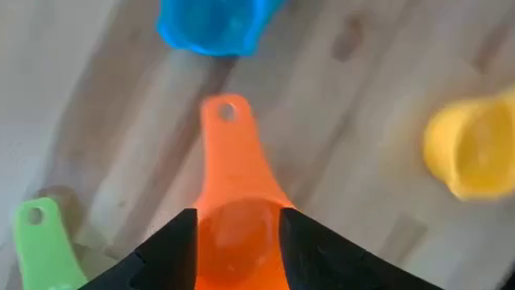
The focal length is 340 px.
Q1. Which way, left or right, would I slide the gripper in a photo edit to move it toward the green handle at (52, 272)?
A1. left

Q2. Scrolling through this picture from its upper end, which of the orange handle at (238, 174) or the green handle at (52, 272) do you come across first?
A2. the orange handle

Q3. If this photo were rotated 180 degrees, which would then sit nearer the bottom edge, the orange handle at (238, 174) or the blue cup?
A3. the blue cup

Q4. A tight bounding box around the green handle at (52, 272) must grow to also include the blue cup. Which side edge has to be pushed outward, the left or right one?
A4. right

